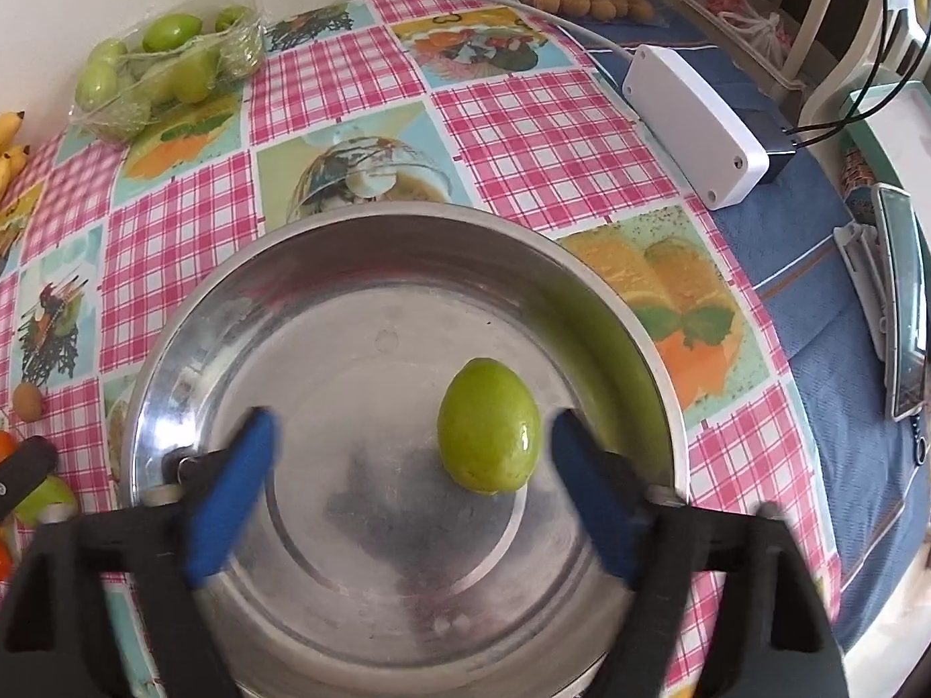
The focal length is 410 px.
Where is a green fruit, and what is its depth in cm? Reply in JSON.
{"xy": [488, 414], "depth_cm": 14.0}
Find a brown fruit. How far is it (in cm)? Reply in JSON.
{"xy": [574, 5], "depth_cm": 28.6}
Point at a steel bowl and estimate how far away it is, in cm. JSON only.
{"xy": [369, 575], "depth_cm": 14.8}
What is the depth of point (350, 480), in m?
0.166
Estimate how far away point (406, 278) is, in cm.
19.6
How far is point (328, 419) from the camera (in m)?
0.178
